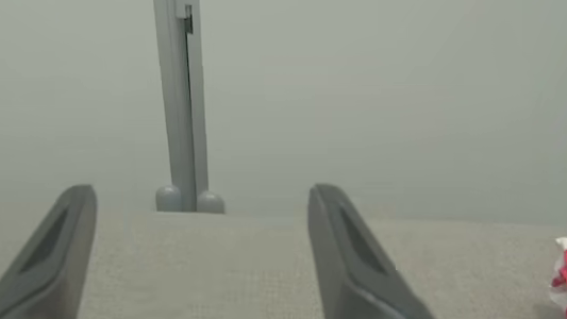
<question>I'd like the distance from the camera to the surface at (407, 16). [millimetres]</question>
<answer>Estimated at 667 millimetres.</answer>
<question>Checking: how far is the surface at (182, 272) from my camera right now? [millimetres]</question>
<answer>Around 357 millimetres.</answer>
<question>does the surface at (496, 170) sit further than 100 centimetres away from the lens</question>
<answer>nope</answer>
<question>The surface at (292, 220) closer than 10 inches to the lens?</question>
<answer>nope</answer>
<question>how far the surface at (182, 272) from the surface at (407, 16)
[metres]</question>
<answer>Approximately 0.455 metres.</answer>
